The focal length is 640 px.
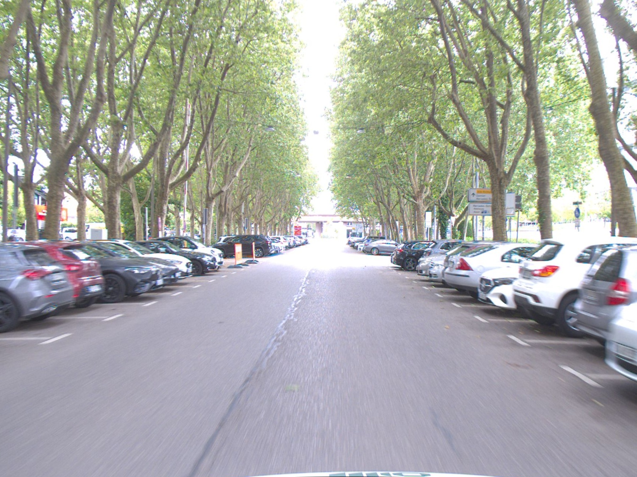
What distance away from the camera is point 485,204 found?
117 ft

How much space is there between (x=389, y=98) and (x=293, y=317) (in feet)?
75.6

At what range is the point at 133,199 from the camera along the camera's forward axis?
59.9 meters

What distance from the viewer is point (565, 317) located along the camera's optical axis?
10.3 m

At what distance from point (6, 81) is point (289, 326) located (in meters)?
11.6

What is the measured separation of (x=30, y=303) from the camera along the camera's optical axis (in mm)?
10644

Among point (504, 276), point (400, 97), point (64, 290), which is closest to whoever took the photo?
point (64, 290)

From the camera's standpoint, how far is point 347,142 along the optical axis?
211ft

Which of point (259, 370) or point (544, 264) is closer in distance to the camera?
point (259, 370)

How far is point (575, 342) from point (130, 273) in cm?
1010

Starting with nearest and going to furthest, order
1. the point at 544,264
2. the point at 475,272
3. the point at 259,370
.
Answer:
the point at 259,370 → the point at 544,264 → the point at 475,272

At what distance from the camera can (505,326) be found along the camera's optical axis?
36.4ft

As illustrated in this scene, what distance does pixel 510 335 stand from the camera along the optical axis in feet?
32.7

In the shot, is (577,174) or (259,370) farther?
(577,174)

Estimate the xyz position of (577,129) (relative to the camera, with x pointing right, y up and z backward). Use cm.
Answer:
(2075, 832, -5058)

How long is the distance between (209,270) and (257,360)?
18.2 m

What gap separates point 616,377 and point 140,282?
11.1 meters

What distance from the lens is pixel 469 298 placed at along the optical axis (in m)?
16.6

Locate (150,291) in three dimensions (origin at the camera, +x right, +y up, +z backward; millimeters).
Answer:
(-3948, -1193, -15326)

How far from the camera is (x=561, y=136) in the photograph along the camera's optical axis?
53.2 metres

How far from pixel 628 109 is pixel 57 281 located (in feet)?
110

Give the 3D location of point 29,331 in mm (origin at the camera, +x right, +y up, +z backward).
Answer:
(-4699, -1449, -10672)

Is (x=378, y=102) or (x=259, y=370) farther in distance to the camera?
(x=378, y=102)
